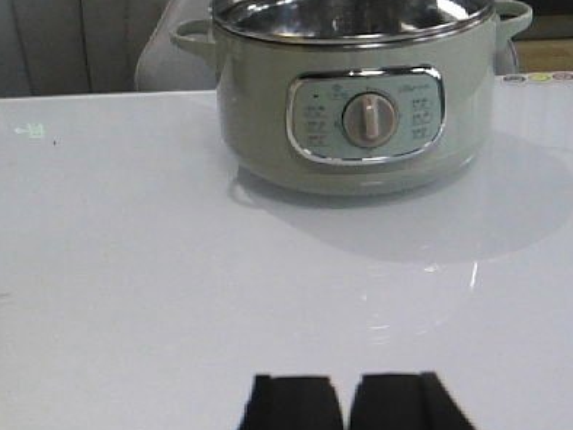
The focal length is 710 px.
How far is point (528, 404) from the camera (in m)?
0.397
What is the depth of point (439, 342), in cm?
44.5
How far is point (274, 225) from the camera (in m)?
0.575
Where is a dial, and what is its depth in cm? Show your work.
Location: (370, 116)
Endpoints: (370, 92), (370, 147)
Size in the image = 147 - 92 = 55 px
Real size ≈ 4.1 cm
Distance from the camera = focal length × real size / size in the image = 710 × 4.1 / 55 = 52.9 cm
